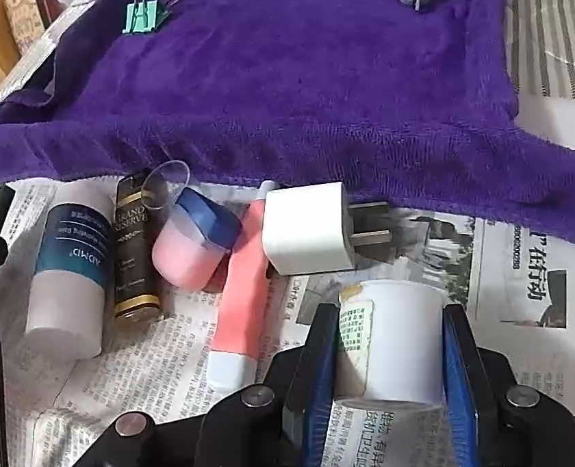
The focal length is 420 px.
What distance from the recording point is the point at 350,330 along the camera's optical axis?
0.10 m

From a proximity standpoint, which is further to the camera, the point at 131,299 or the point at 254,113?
the point at 254,113

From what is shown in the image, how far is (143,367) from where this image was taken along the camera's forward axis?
0.529 feet

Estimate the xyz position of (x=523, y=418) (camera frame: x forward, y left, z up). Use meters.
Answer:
(0.062, -0.040, -0.035)

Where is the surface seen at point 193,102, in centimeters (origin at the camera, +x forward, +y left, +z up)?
(23.2, 5.7, 7.3)

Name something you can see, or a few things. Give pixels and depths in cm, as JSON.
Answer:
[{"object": "small white cup", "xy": [398, 346], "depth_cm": 9.4}, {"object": "pink-and-white tube", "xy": [239, 304], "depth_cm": 15.1}, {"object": "dark bottle", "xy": [133, 258], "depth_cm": 18.0}, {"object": "white charger plug", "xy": [310, 228], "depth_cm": 14.2}]

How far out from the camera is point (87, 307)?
16.0 centimetres

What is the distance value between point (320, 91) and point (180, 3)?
20.4 centimetres

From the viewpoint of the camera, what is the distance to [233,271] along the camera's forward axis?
0.16 meters

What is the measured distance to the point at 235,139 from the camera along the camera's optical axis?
164 millimetres

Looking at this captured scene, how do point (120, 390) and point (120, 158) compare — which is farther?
point (120, 158)

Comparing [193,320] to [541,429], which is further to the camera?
[193,320]

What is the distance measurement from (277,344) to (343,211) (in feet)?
0.18

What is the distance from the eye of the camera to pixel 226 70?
0.24 metres

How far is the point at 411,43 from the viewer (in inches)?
8.07

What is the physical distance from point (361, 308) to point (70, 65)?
318mm

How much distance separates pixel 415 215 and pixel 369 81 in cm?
8.0

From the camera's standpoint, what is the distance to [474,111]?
128mm
